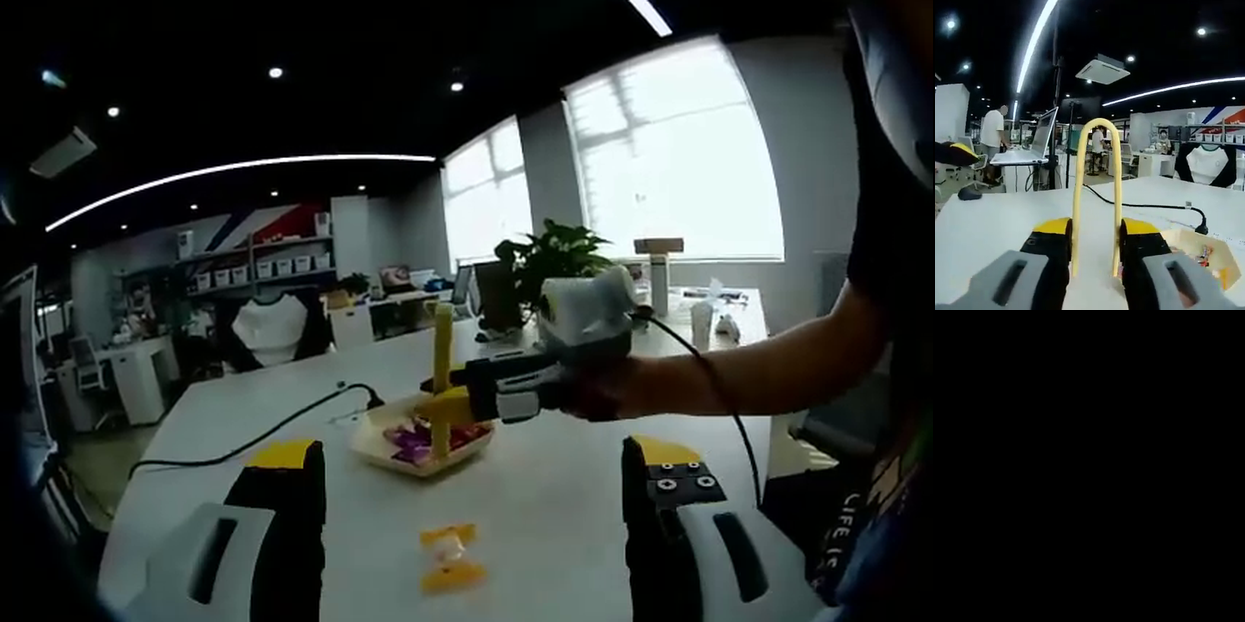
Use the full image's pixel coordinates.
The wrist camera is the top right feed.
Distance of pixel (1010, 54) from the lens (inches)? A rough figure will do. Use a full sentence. The camera sees pixel (1010, 54) at a depth of 94in.
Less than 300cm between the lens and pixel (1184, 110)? No
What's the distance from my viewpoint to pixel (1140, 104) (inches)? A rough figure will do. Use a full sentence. The distance from the camera to pixel (1140, 104) is 209in.
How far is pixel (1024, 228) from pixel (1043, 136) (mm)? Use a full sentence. The distance from pixel (1024, 228) to pixel (1043, 136) is 506mm.
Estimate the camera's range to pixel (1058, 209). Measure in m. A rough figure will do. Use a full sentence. Pixel (1058, 209) sits 0.43m from the camera.
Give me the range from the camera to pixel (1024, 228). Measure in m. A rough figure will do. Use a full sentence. From where the picture was taken, pixel (1024, 228) is about 0.30m away.
